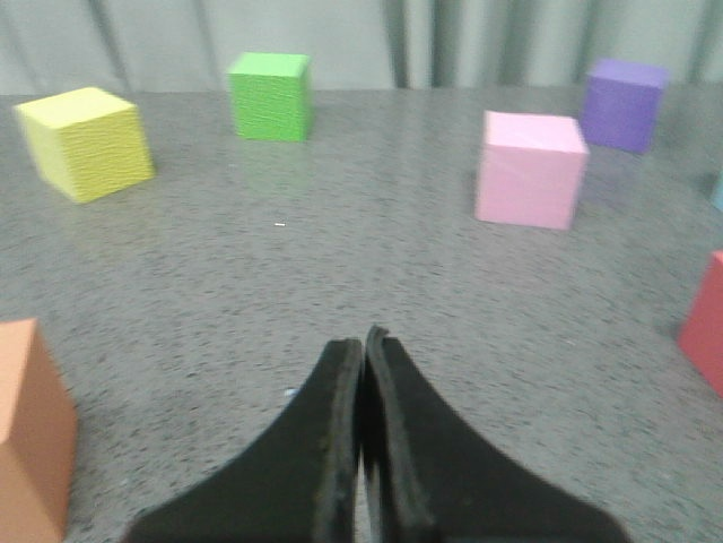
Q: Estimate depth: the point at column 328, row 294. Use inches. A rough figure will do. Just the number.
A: 13
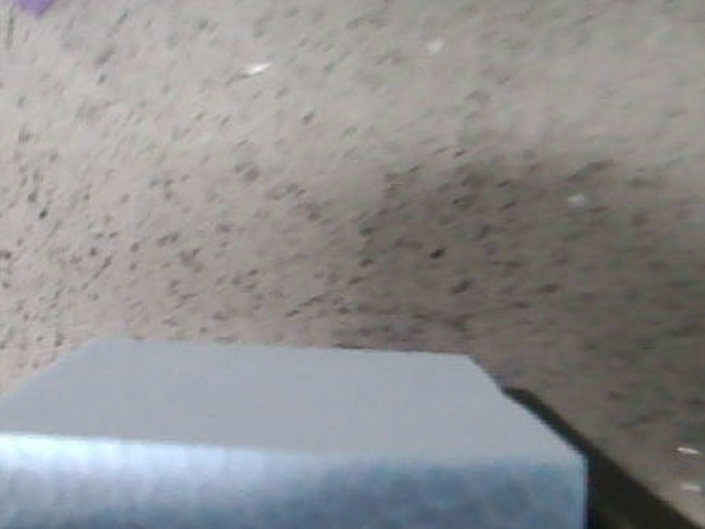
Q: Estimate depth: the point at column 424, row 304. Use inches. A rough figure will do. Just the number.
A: 9
